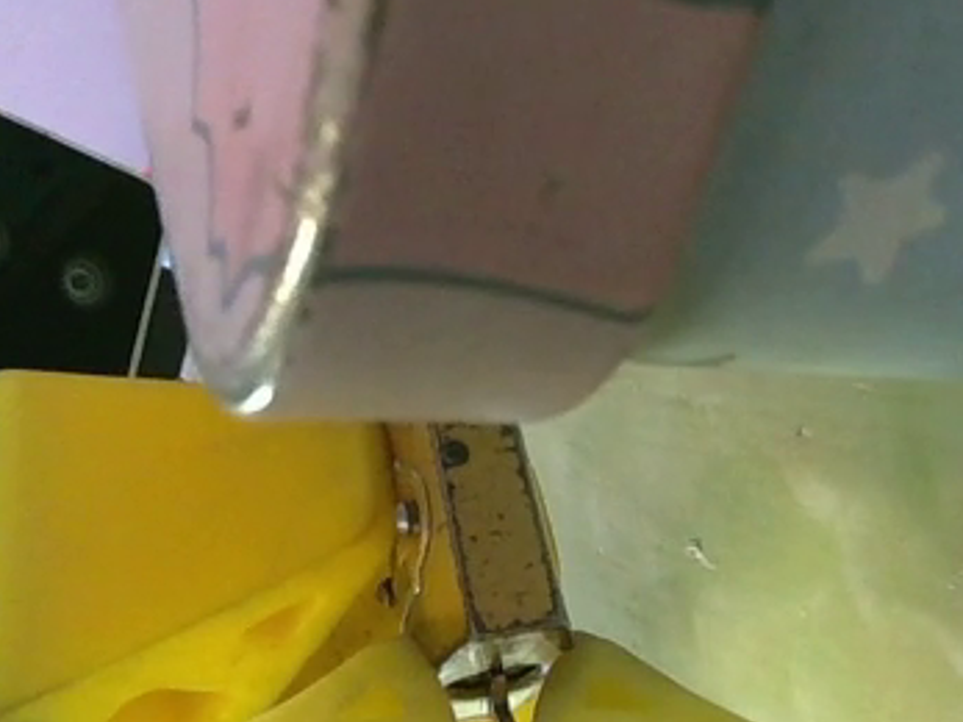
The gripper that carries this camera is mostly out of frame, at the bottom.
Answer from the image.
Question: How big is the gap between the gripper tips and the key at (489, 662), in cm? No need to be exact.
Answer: Around 1 centimetre to the key at (489, 662).

